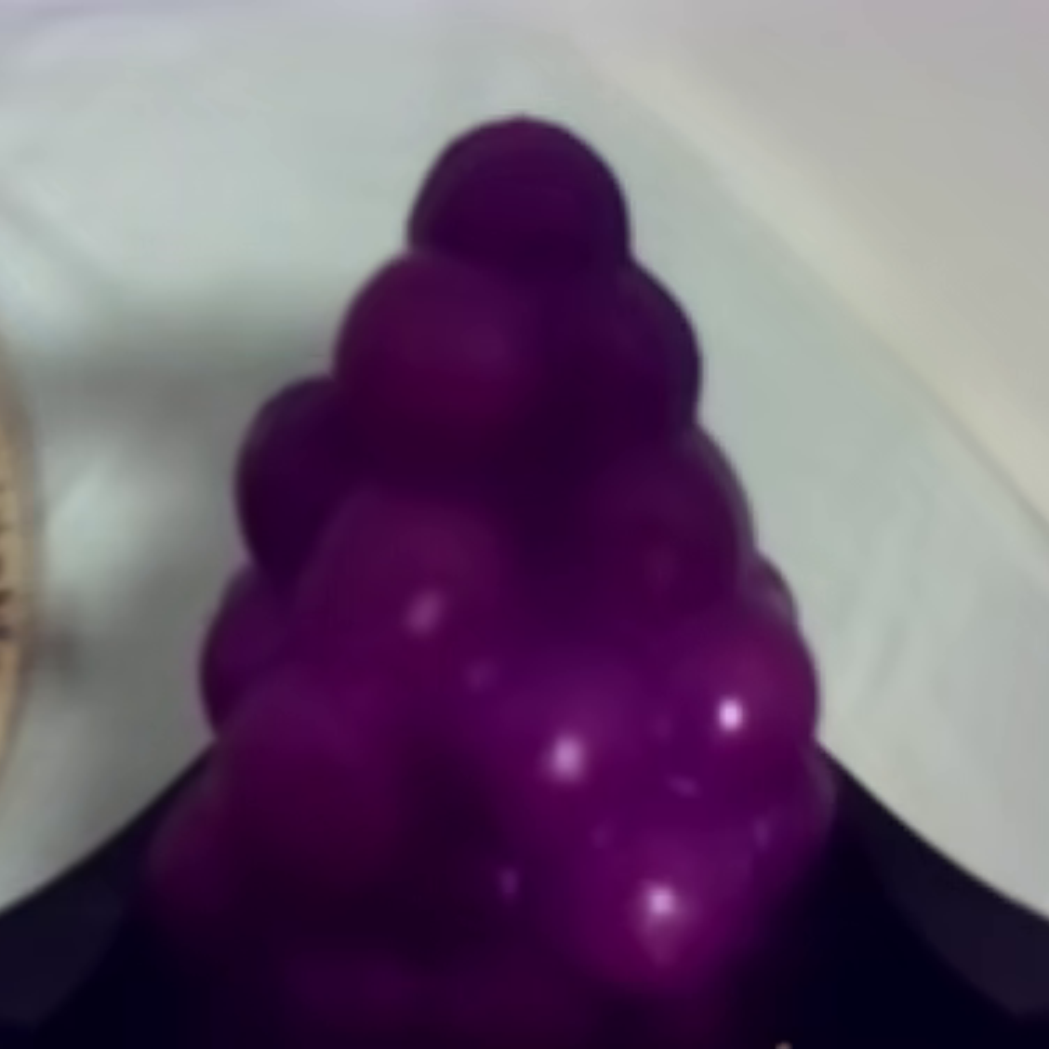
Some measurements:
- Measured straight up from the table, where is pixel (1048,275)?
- 8.4 cm
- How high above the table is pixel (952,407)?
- 0.0 cm
